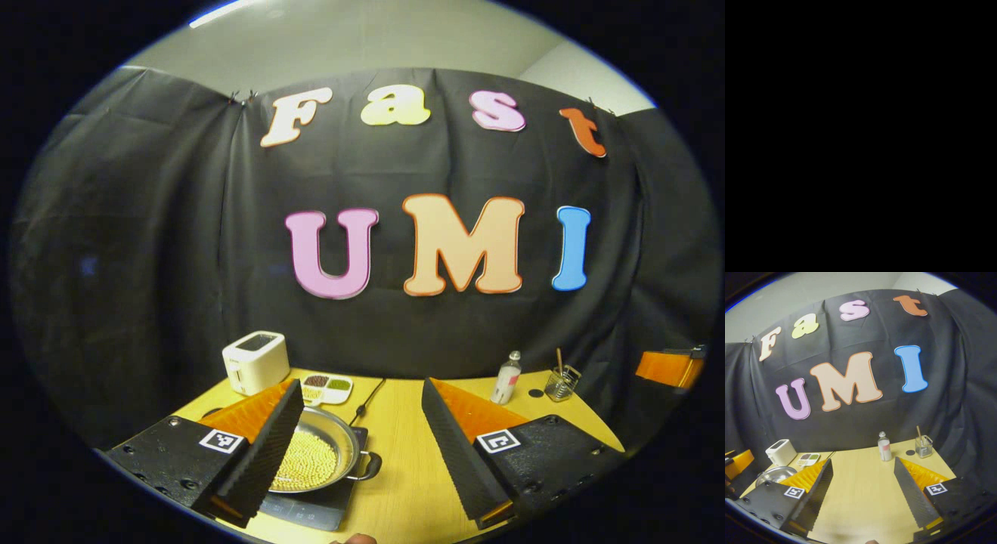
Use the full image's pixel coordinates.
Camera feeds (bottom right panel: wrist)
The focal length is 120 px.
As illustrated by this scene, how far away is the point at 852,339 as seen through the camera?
59.5 centimetres

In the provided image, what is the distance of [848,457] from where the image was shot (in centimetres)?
71.9

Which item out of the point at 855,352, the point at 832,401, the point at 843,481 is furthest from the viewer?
the point at 832,401

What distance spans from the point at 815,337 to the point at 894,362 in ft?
1.692

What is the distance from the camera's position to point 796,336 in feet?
1.991

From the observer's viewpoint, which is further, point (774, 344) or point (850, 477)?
point (774, 344)

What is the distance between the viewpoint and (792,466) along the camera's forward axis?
0.672m

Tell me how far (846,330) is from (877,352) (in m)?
0.248

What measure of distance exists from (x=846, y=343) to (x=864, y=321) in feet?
0.667

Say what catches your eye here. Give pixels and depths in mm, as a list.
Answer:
- pot (773, 475): 459 mm

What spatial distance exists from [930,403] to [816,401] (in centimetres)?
70.7

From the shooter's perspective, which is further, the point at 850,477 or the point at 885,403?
the point at 885,403

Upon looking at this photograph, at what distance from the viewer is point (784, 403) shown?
0.757m

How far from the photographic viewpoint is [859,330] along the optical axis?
573mm

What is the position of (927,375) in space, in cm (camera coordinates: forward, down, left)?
(62.9, -22.6, -40.2)

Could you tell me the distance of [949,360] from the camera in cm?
56.6

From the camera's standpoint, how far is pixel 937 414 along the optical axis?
2.307 ft

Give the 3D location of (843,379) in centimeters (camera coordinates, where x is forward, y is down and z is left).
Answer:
(67.0, -18.4, 10.2)
